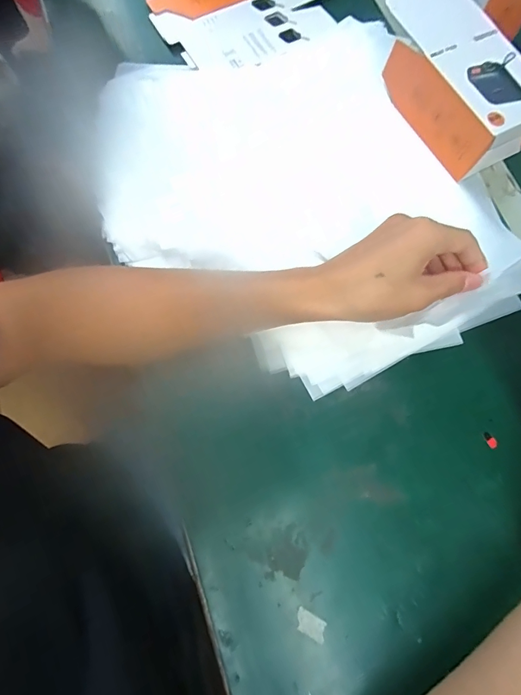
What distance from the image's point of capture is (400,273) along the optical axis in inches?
11.86

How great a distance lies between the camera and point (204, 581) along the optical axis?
318 mm

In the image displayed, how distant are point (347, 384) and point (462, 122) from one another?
0.278m

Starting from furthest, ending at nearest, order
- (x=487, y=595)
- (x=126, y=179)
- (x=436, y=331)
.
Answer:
(x=126, y=179), (x=436, y=331), (x=487, y=595)

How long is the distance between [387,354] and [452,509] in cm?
14.1

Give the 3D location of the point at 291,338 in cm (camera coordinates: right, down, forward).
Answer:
(2.9, -0.8, 36.5)

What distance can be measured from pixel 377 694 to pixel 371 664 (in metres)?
0.018

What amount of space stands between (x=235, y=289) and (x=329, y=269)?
77 mm

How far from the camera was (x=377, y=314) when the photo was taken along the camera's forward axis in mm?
320

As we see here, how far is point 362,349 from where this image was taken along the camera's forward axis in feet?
1.218

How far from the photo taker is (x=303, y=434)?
357 millimetres

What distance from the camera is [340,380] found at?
365mm

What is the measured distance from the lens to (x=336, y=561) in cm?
32.2

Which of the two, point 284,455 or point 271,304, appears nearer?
point 271,304

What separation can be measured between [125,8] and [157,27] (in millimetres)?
47

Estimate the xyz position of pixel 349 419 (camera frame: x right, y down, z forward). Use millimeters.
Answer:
(80, 65, 358)

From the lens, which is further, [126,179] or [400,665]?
[126,179]

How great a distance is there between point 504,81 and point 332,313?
0.304 metres

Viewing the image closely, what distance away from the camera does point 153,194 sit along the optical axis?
1.999ft

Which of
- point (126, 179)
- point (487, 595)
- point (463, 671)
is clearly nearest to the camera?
point (463, 671)

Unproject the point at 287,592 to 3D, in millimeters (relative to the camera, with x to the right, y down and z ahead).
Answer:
(22, 192, 316)

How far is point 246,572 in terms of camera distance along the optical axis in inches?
12.62
